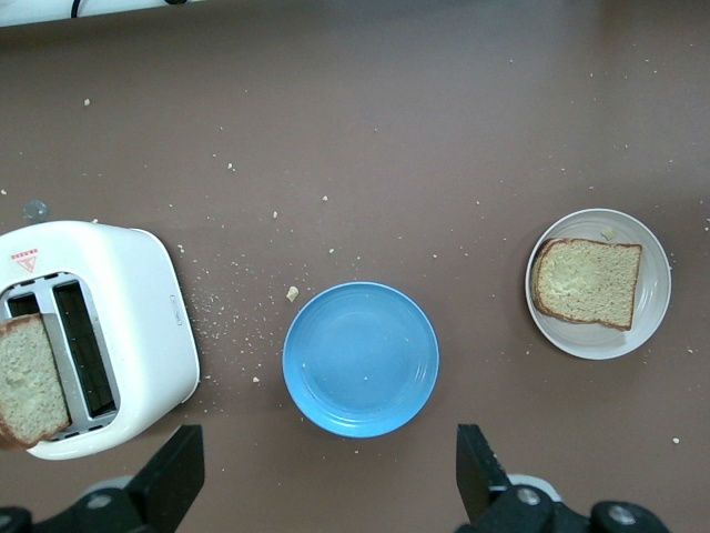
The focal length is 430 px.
From the viewpoint of this photo, the spot at (294, 242) is twenty-two inches away.
The range from the camera to the spot at (229, 134) is twenty-two inches.
The spot at (677, 511) lies at a distance from the spot at (295, 23) of about thirty-three inches.
The spot at (295, 23) has a depth from the camera of twenty-two inches.
The spot at (294, 242) and the spot at (2, 390) are thirteen inches apart.
From where the picture was taken, the spot at (335, 87) is about twenty-two inches away.
